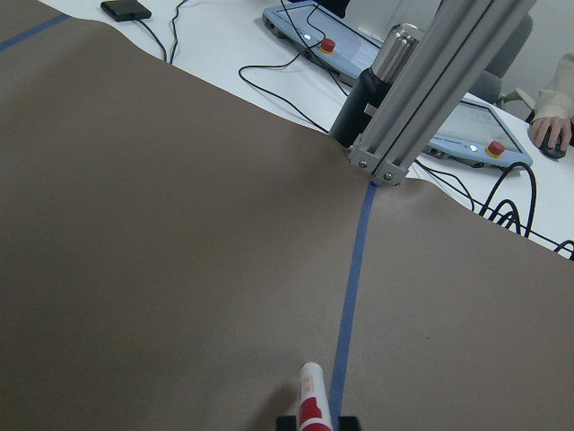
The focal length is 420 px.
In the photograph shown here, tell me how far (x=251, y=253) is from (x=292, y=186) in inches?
4.13

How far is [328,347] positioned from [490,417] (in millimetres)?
142

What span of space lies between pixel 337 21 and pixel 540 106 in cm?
56.7

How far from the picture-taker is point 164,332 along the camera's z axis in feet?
0.913

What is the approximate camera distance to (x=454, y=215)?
49.7 centimetres

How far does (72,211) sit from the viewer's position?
314mm

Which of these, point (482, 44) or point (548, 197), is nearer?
point (482, 44)

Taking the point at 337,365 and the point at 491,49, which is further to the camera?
the point at 491,49

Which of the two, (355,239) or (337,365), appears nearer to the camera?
(337,365)

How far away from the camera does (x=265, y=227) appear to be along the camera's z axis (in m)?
0.374

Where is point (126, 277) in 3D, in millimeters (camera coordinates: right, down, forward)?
(-113, 43, 295)

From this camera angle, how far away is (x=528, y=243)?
518 millimetres

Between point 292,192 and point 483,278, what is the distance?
222 millimetres

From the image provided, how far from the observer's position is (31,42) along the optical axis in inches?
16.74

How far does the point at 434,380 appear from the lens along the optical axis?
0.332 metres

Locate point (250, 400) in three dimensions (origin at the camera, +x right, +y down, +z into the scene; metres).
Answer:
(-0.023, 0.119, 0.269)

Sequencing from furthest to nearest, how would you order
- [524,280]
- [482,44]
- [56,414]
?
1. [524,280]
2. [482,44]
3. [56,414]

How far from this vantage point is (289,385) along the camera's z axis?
28.5cm

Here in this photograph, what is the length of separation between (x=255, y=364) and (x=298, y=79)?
65.4 centimetres

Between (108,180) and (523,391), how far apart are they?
1.299 ft

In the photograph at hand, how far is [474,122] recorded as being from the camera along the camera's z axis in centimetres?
90.7

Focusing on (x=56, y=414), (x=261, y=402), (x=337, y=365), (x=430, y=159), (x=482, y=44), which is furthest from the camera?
(x=430, y=159)

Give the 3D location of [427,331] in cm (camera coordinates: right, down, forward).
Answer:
(12.2, 10.0, 36.3)
